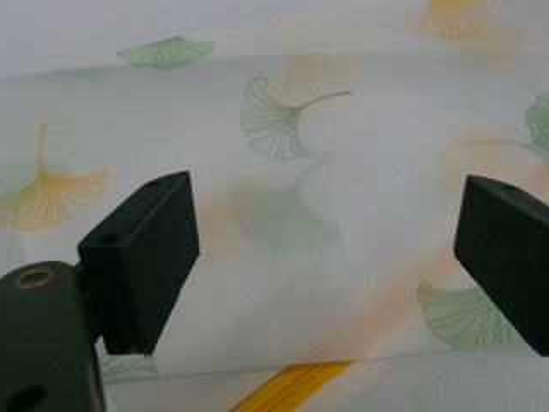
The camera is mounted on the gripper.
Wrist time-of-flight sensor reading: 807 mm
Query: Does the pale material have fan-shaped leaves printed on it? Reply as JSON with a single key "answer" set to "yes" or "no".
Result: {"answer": "yes"}
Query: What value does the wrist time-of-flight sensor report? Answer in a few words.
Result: 807 mm
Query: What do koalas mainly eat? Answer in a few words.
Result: Eucalyptus leaves
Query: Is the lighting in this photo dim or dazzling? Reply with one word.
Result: Dim
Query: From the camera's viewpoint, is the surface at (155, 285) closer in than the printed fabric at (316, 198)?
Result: Yes
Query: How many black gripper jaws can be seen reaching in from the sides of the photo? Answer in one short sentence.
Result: There are two black gripper jaws.
